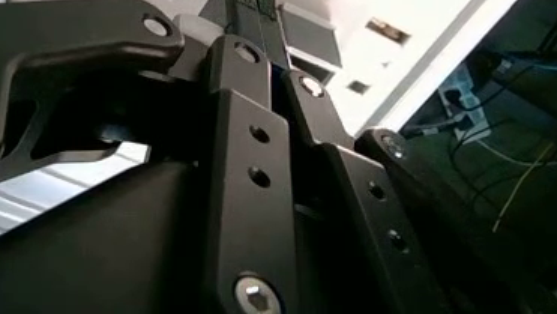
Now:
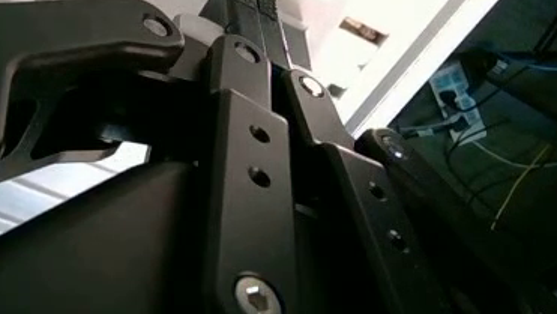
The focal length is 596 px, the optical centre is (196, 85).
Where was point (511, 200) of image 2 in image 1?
[514, 198]
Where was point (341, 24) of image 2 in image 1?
[367, 24]
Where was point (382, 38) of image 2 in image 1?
[405, 37]
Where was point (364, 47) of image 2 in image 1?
[388, 46]
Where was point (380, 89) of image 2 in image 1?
[402, 86]
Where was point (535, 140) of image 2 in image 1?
[538, 139]
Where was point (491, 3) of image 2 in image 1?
[509, 5]
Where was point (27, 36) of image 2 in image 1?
on the gripper
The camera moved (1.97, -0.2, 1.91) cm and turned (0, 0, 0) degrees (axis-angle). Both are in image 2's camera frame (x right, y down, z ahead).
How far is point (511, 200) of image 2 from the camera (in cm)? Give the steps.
In image 1: (514, 198)
Lens distortion: small
Without the rotation = (514, 198) rotated by (0, 0, 0) degrees = (514, 198)
Parallax in x = 514 - 511 = 3 px, too small to triangulate
Depth ≈ 148.9 cm
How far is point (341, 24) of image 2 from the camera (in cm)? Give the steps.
In image 1: (367, 24)
Lens distortion: small
Without the rotation = (367, 24) rotated by (0, 0, 0) degrees = (367, 24)
Parallax in x = 367 - 341 = 26 px
Pixels from centre = 367 - 196 = 171 px
Depth = (focal length × move right - pixels from centre × move ahead) / parallax = (596 × 1.97 - 171 × 1.91) / 26 = (1174.12 - 326.61) / 26 = 847.51 / 26 = 32.6 cm
